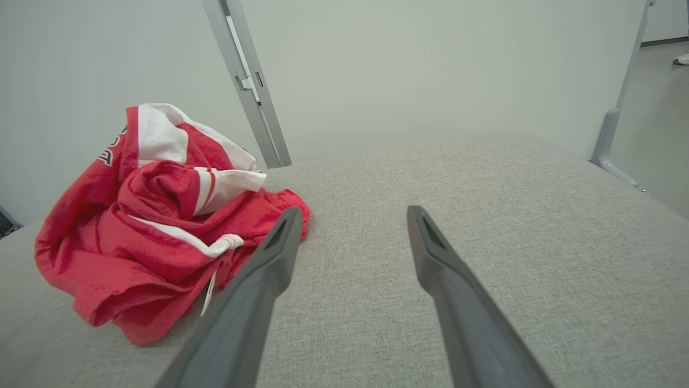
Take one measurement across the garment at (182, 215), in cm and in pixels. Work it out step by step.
Physical size ≈ 19.5 cm
Endpoints: (101, 324), (236, 145)
Apparent size = √((236 - 101)² + (324 - 145)²) = 224 px
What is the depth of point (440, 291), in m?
0.077
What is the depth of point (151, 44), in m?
0.620
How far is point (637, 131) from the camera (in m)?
0.775
